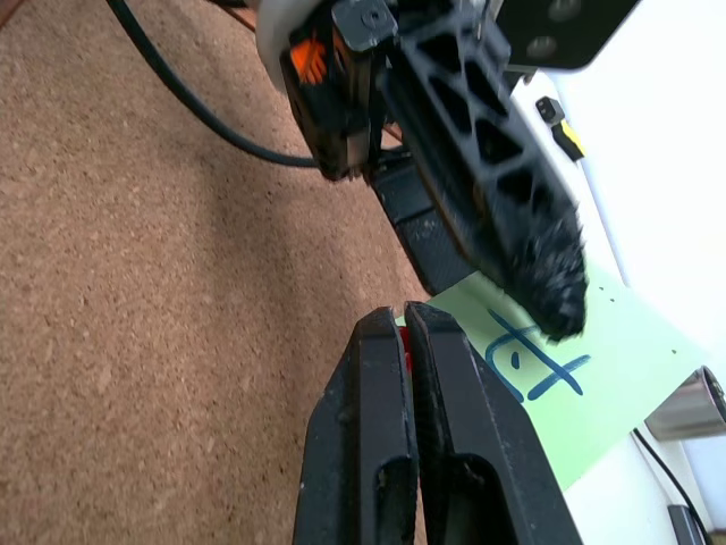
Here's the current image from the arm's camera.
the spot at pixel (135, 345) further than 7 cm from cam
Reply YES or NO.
YES.
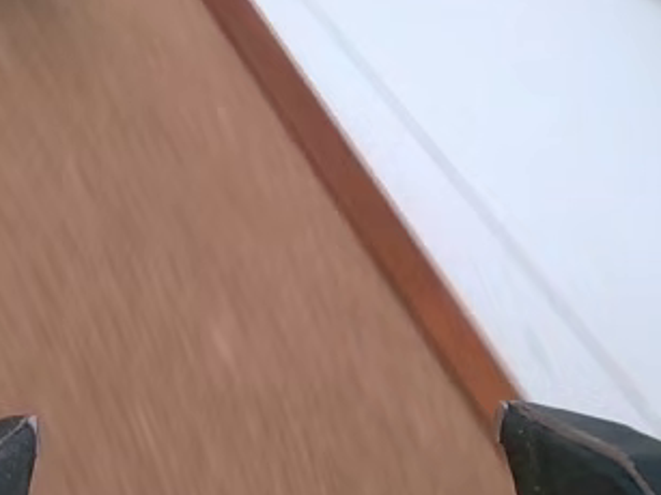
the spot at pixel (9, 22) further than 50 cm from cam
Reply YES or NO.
NO.
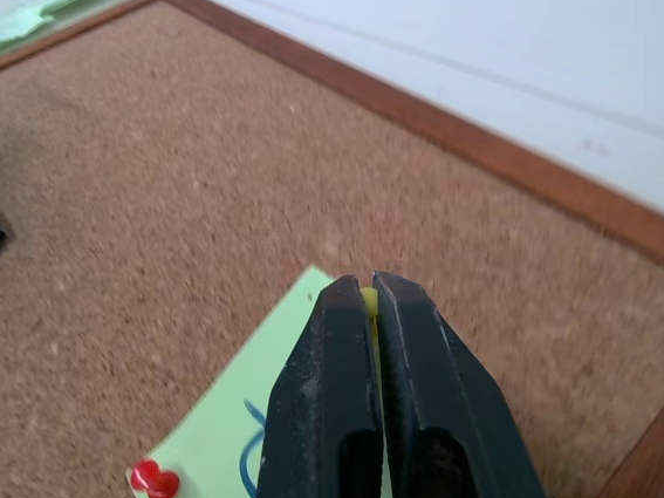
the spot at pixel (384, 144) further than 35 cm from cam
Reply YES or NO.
NO.
